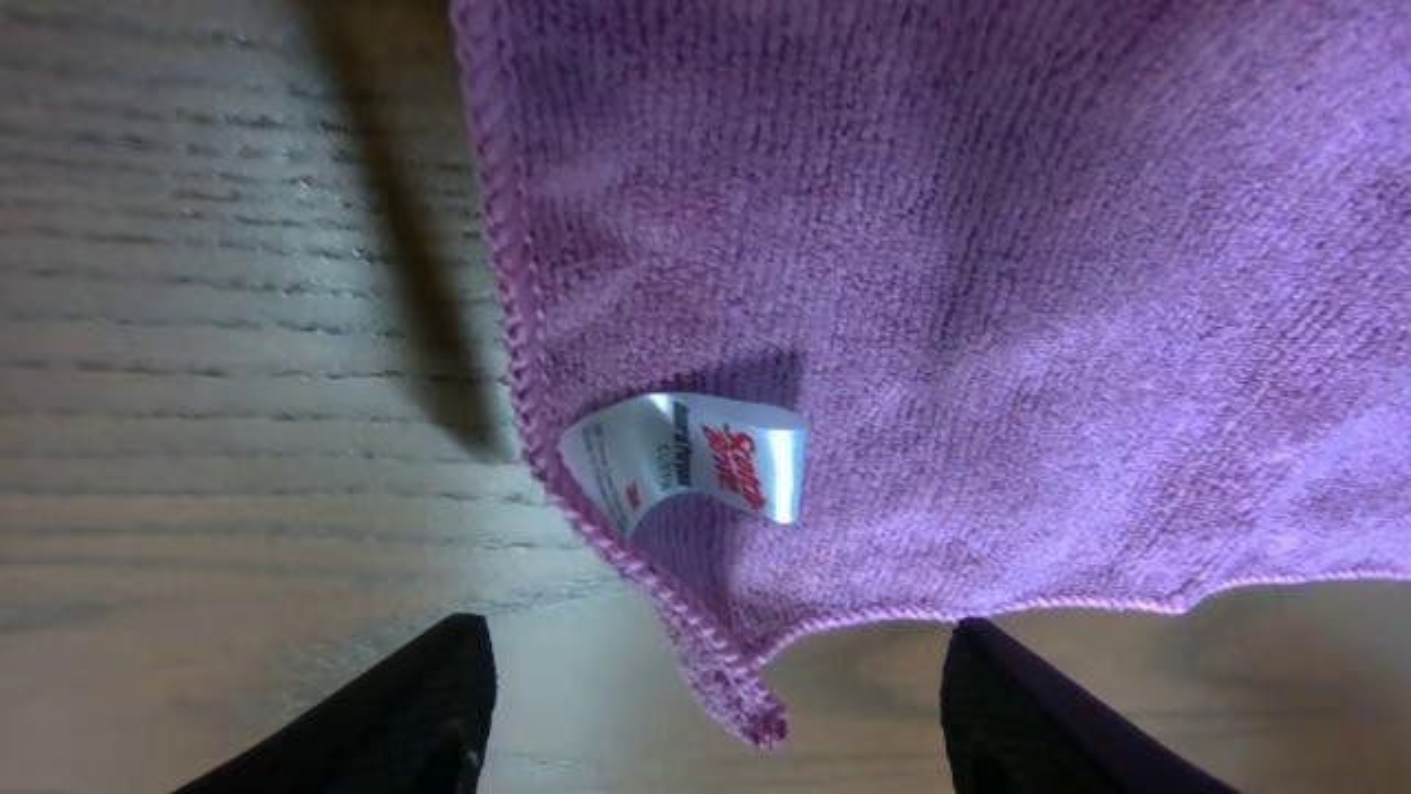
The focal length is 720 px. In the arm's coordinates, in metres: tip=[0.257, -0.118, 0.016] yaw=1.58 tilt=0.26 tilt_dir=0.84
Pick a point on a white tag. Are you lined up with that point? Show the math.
White tag: at (669, 444)
Where the gripper would land: (677, 523)
Offset right in the image: about -0.001 m
Offset up in the image: about 0.016 m
Image right, in the arm's axes = (cos(yaw), sin(yaw)) = (cos(1.58), sin(1.58)) = (-0.009, 1.000)
Image up, in the arm's axes = (-sin(yaw), cos(yaw)) = (-1.000, -0.009)
Move = offset right * image right + offset up * image up = -0.001 * (-0.009, 1.000) + 0.016 * (-1.000, -0.009) = (-0.016, -0.001) m
New position = tip + move = (0.257, -0.118) + (-0.016, -0.001) = (0.241, -0.119) m
Length of the move = sqrt((-0.016)^2 + (-0.001)^2) = 0.016 m
Lined up (within 0.02 m)? 0.016 < 0.02, so yes
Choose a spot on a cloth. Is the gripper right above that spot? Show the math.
Cloth: at (997, 230)
Where the gripper would land: (677, 523)
Offset right in the image: about 0.043 m
Offset up in the image: about 0.047 m
Image right, in the arm's axes = (cos(yaw), sin(yaw)) = (cos(1.58), sin(1.58)) = (-0.009, 1.000)
Image up, in the arm's axes = (-sin(yaw), cos(yaw)) = (-1.000, -0.009)
Move = offset right * image right + offset up * image up = 0.043 * (-0.009, 1.000) + 0.047 * (-1.000, -0.009) = (-0.047, 0.043) m
New position = tip + move = (0.257, -0.118) + (-0.047, 0.043) = (0.210, -0.075) m
Length of the move = sqrt((-0.047)^2 + 0.043^2) = 0.064 m
Lined up (within 0.02 m)? 0.064 >= 0.02, so no
